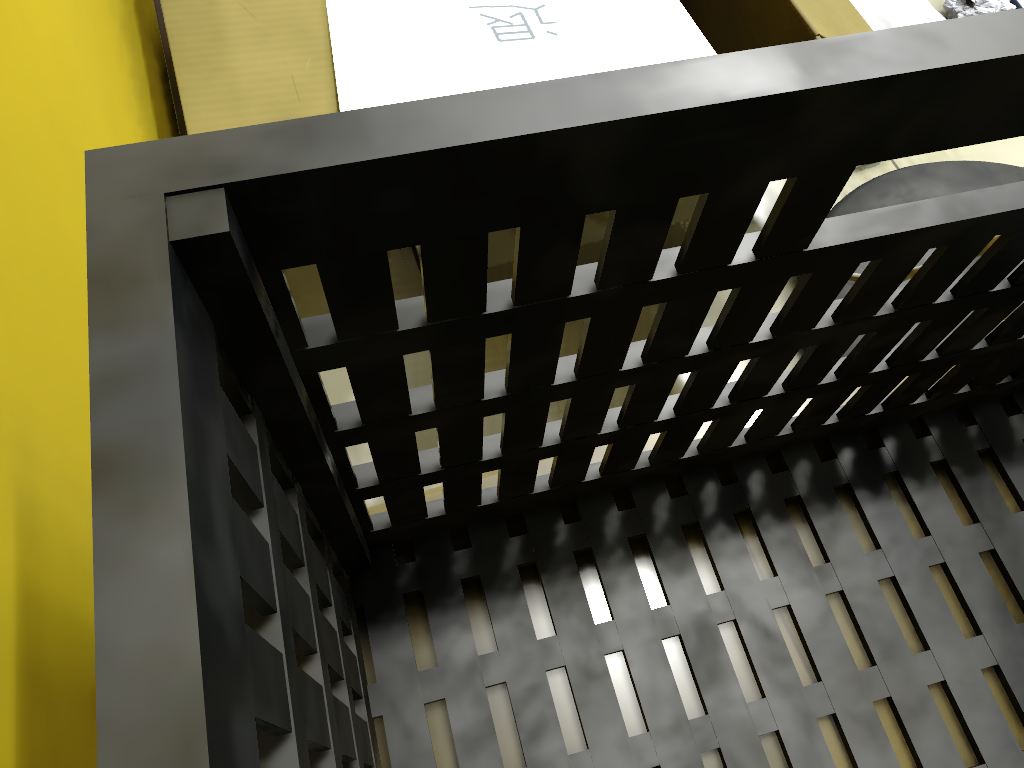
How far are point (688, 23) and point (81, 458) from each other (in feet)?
1.645

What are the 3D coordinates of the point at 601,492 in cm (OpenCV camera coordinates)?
(3.9, 4.8, 35.0)

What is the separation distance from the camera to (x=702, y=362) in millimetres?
260

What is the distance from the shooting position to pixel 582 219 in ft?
0.582

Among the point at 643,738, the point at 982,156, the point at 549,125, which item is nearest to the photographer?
the point at 549,125

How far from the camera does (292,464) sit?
22.4cm

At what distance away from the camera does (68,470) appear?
22.1cm

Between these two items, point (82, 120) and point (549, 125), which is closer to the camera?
point (549, 125)

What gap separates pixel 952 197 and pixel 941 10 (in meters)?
0.898

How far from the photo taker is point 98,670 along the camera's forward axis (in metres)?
0.102

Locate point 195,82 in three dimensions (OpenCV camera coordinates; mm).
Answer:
(-199, -190, 502)

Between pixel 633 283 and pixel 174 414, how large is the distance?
0.124 meters

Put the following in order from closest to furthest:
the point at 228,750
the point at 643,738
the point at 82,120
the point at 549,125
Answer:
the point at 228,750, the point at 549,125, the point at 643,738, the point at 82,120

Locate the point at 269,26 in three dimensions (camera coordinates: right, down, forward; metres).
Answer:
(-0.164, -0.241, 0.538)

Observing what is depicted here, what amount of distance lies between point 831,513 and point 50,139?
1.138 ft

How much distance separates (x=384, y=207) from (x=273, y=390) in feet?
0.184

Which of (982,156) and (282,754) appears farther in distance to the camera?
(982,156)

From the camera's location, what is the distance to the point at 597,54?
543 mm

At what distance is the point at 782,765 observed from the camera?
30.6cm

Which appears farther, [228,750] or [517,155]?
[517,155]

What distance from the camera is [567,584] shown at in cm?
33.1

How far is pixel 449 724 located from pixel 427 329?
0.181 metres

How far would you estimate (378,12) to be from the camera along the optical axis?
21.90 inches
